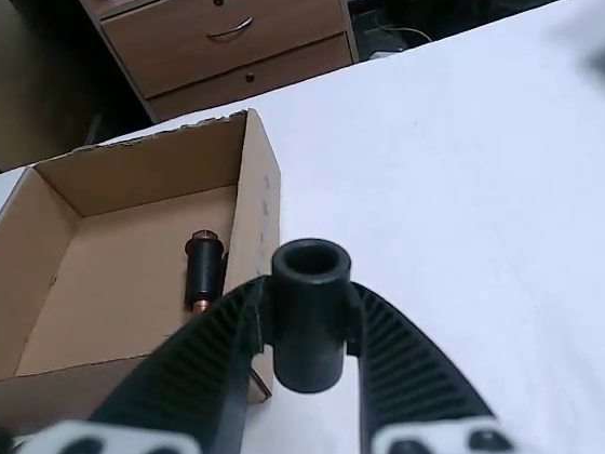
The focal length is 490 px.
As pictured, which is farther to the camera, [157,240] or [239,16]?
[239,16]

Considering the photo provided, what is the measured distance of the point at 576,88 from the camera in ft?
0.899

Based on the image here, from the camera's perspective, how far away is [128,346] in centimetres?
25.1

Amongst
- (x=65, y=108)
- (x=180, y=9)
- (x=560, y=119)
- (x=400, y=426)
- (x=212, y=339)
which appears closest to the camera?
(x=400, y=426)

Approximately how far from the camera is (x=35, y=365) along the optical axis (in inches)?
10.25

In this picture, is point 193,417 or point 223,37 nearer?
point 193,417

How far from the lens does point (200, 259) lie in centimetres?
25.3

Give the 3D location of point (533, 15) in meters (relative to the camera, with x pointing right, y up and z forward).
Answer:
(0.157, 0.144, 0.329)

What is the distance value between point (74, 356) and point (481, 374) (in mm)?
198

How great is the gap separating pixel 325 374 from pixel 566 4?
32.1 centimetres

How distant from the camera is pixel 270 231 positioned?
0.824ft

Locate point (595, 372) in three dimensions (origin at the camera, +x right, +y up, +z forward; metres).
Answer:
(0.108, -0.054, 0.181)

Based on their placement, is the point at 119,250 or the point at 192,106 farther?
the point at 192,106

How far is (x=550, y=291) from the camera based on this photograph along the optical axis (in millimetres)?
205

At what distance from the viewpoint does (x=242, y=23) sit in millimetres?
861

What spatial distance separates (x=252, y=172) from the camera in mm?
242

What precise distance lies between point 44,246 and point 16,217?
24 millimetres

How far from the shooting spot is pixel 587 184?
0.232 meters

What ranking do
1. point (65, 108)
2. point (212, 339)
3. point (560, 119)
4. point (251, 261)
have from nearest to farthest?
point (212, 339) < point (251, 261) < point (560, 119) < point (65, 108)

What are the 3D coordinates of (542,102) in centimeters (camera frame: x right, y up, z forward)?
(13.6, 7.1, 27.5)

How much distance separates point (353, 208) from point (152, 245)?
12.1 centimetres

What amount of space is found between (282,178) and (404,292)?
0.111 metres

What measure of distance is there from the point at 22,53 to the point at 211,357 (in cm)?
106.1
